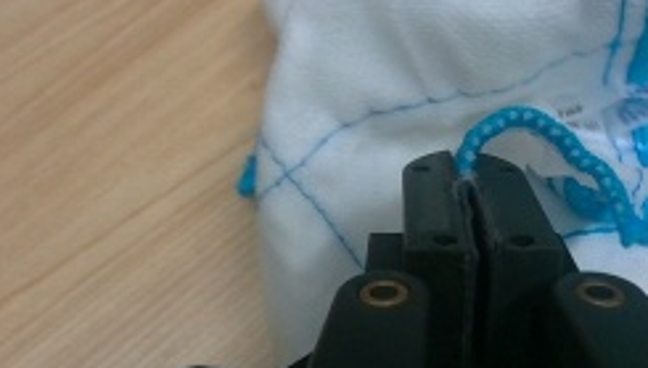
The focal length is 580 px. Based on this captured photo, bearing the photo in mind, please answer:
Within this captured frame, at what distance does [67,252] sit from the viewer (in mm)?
168

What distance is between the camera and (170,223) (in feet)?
0.55

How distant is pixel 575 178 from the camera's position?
0.12m

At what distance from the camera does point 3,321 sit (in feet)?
0.53

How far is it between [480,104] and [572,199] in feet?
0.12

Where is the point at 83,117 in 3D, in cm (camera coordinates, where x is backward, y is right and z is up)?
(-19.0, -7.3, 2.1)

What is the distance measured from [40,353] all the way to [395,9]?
0.12 metres

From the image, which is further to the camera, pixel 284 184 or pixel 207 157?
pixel 207 157

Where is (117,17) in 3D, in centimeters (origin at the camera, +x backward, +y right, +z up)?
(-20.8, -7.0, 5.7)

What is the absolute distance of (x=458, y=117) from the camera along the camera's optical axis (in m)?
0.11

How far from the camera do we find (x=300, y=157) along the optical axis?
125mm

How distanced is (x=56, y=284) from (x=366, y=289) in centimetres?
11.9

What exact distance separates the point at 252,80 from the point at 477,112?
0.305 ft

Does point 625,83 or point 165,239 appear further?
point 165,239

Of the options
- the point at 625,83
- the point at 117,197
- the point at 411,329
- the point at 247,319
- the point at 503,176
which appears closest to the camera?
the point at 411,329

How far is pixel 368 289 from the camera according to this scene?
0.07m

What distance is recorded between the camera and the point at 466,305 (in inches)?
3.05
